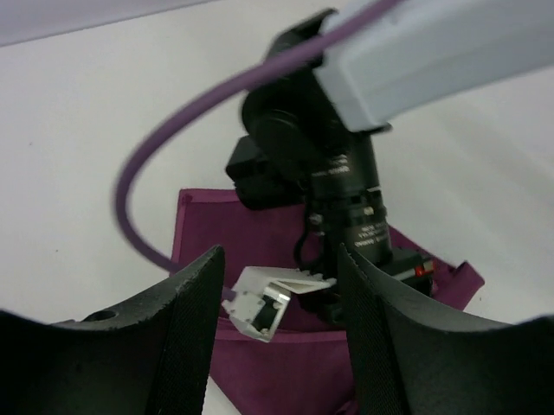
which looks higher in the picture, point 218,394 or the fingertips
the fingertips
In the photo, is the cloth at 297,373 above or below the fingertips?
below
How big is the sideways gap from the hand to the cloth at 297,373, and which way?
1.5 centimetres to the right
